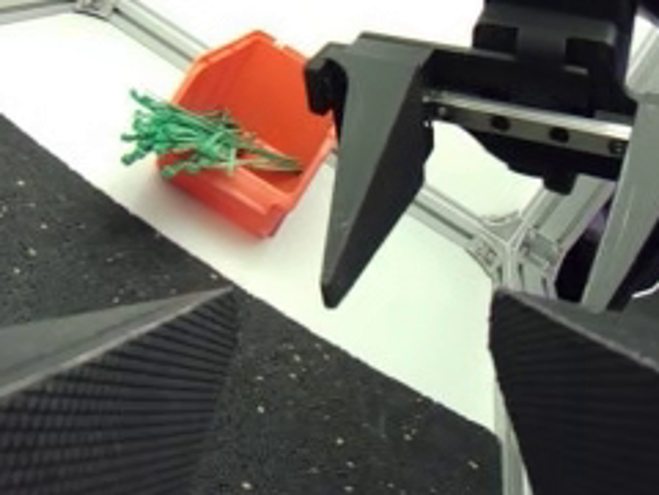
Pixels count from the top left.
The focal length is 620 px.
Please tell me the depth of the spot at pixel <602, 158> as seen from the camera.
It's roughly 17.7 centimeters from the lens.
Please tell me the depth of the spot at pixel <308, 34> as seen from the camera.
It's roughly 79.8 centimeters from the lens.
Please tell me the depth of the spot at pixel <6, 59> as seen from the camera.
It's roughly 58.9 centimeters from the lens.
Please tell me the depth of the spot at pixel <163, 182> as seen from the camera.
It's roughly 58.5 centimeters from the lens.
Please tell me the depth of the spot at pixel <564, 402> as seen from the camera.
It's roughly 7.7 centimeters from the lens.
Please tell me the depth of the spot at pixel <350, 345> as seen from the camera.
It's roughly 54.1 centimeters from the lens.
